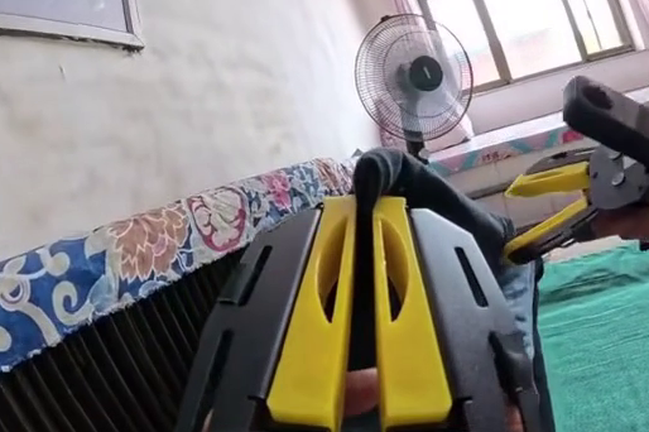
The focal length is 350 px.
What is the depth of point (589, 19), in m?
2.792
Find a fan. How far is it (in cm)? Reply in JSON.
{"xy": [413, 76], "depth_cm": 132.4}
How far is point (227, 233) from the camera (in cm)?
66.4
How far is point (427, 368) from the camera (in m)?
0.069
